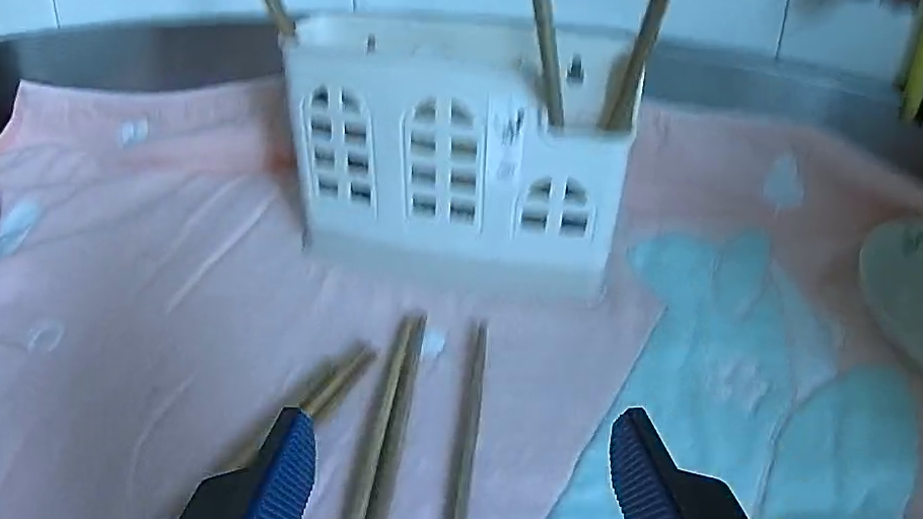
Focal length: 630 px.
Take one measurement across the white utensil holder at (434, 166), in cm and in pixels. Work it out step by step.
True span ~ 15.7 cm
Edges: (449, 285), (462, 20)
Span in the image = sqrt((462 - 449)**2 + (285 - 20)**2) = 265 px
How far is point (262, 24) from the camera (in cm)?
45.6
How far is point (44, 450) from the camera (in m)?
0.261
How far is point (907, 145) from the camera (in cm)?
39.7
